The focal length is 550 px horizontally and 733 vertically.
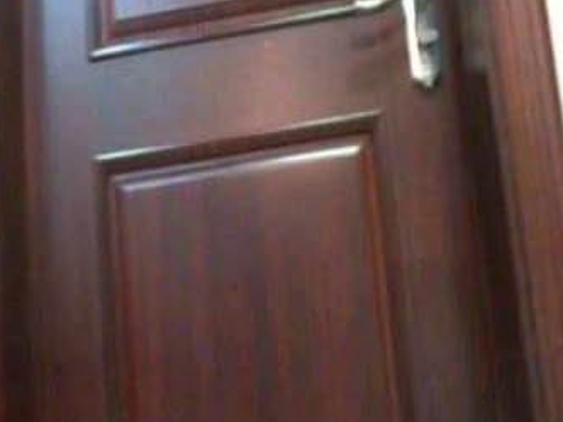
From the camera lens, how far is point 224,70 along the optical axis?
2.937 feet

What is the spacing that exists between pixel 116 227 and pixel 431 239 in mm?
480

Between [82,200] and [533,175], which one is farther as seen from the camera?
[82,200]

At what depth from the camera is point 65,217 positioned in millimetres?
841

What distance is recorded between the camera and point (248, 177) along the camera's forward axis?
34.16 inches

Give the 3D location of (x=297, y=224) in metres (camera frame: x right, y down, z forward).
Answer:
(0.022, 0.017, 0.858)

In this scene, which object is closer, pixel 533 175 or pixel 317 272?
pixel 533 175

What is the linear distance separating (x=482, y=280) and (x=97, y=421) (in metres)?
0.589

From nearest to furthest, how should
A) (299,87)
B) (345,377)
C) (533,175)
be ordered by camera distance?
1. (533,175)
2. (345,377)
3. (299,87)

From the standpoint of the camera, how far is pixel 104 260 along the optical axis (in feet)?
2.731

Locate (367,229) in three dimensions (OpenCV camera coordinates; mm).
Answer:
(125, 23, 860)

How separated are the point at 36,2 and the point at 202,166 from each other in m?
0.355

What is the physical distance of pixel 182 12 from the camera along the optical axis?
91.1 centimetres

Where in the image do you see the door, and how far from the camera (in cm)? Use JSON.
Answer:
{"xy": [248, 214], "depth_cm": 85.8}

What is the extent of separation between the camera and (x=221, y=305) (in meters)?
0.831

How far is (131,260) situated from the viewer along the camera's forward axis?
0.835m

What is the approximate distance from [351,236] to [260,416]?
0.245 m

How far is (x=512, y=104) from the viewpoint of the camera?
779mm
